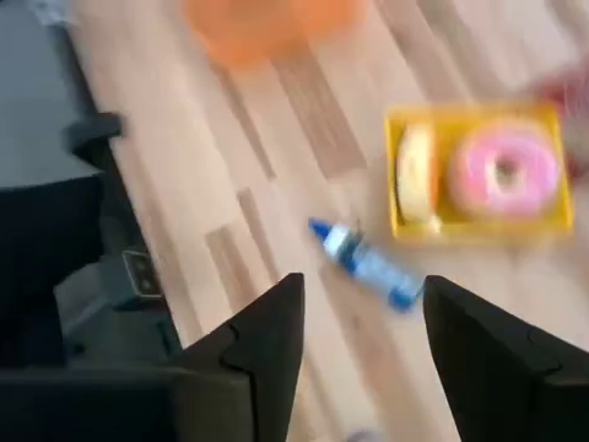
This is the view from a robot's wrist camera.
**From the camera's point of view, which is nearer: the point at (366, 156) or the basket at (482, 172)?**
The basket at (482, 172)

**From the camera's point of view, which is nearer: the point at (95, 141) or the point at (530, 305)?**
The point at (530, 305)

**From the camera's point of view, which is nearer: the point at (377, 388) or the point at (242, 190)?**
The point at (377, 388)

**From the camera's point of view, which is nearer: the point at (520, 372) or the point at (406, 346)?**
The point at (520, 372)

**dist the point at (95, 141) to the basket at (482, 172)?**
About 15.3 inches

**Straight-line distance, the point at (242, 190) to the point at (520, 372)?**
About 14.4 inches

